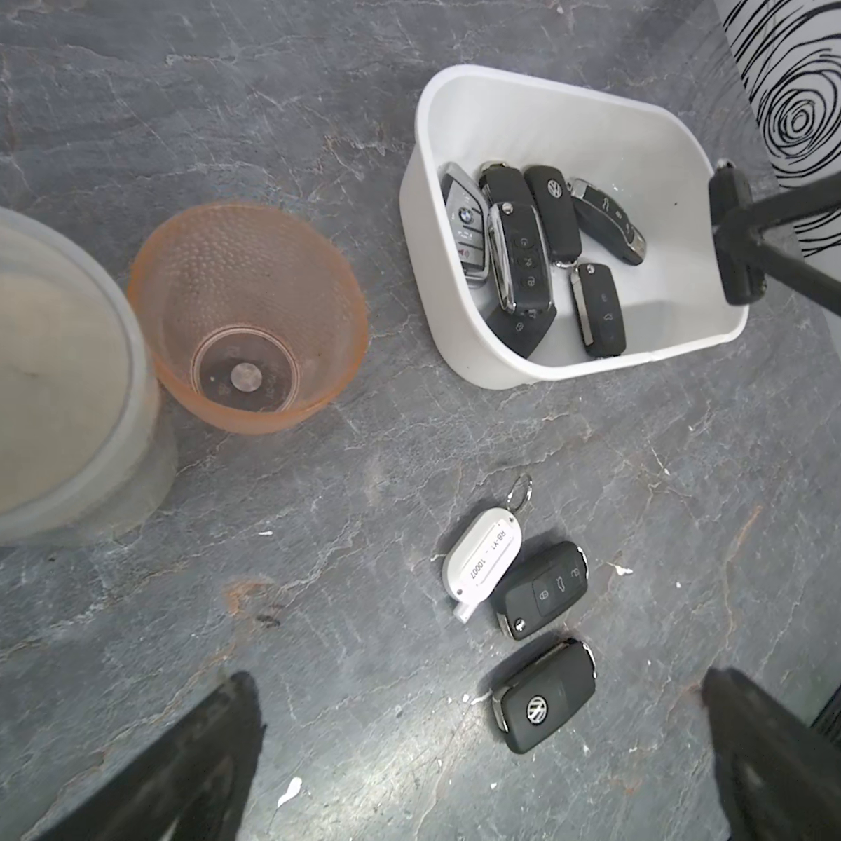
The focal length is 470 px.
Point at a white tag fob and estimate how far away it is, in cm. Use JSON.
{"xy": [483, 556], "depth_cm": 25.8}
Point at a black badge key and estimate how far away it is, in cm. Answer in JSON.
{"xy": [544, 696], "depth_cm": 25.5}
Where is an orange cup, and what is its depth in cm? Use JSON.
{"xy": [248, 321], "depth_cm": 22.7}
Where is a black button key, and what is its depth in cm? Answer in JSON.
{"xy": [544, 591], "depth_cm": 26.7}
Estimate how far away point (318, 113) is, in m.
0.27
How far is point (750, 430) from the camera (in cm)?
42.6
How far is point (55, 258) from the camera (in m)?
0.10
